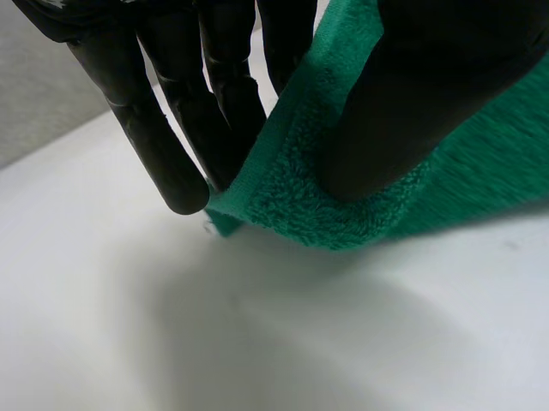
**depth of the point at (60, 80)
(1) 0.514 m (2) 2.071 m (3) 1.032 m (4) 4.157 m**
1

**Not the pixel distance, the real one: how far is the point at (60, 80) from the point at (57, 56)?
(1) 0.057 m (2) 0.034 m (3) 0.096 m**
2

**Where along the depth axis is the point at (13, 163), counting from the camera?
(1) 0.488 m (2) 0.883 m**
1

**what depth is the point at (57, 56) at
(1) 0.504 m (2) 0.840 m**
1

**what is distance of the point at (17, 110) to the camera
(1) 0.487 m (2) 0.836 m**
1

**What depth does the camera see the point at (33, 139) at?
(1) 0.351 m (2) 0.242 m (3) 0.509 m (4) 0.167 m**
3

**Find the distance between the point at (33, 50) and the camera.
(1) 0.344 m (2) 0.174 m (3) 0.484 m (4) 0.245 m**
3

